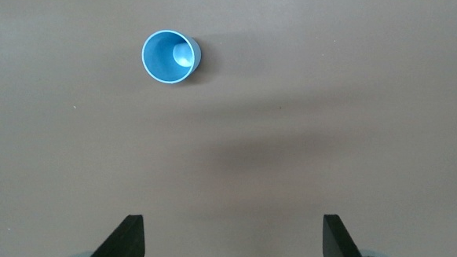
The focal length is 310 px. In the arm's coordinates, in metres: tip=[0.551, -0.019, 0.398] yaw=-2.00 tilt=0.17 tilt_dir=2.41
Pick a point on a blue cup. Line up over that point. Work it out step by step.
Blue cup: pixel (170, 53)
Where the gripper would land: (258, 87)
Gap right in the image: about -0.154 m
Gap up in the image: about 0.063 m
Image right, in the arm's axes = (cos(yaw), sin(yaw)) = (cos(-2.00), sin(-2.00)) = (-0.416, -0.909)
Image up, in the arm's axes = (-sin(yaw), cos(yaw)) = (0.909, -0.416)
Move = gap right * image right + gap up * image up = -0.154 * (-0.416, -0.909) + 0.063 * (0.909, -0.416) = (0.121, 0.114) m
New position = tip + move = (0.551, -0.019) + (0.121, 0.114) = (0.672, 0.095) m
Length of the move = sqrt(0.121^2 + 0.114^2) = 0.166 m
Already lined up (within 0.02 m)? 0.166 >= 0.02, so no
